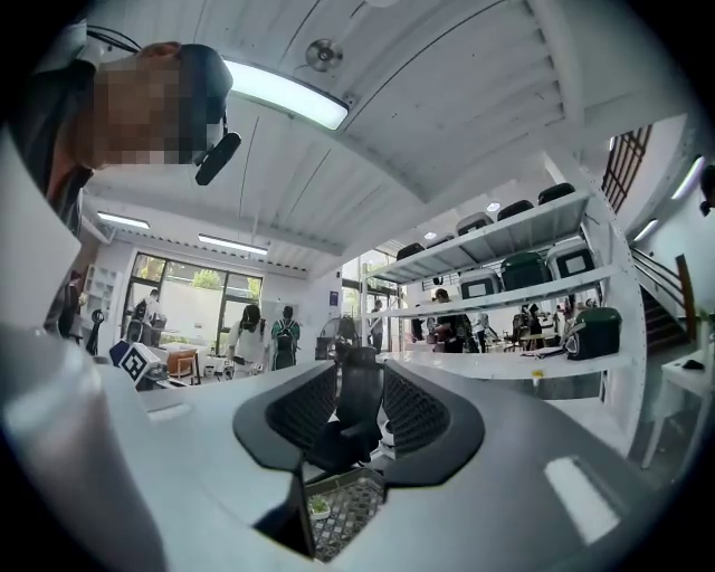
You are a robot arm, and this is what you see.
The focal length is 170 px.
> What is the distance between the camera and the spot at (389, 257), in m?
7.91 meters
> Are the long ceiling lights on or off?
They are on.
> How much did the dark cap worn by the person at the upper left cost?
I can't tell the cap's price from the photo.
> If I'm looking through this camera, how far away is the spot at (250, 177), in m?
1.59 meters
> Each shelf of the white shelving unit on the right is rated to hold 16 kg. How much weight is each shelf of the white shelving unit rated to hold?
Each shelf is rated to hold 16 kg.
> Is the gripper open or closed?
It is open.
> please estimate depth for the spot seen at (355, 416)
Answer in m.
1.14 meters
> is the spot at (365, 145) further away than 0.7 meters from cam
yes
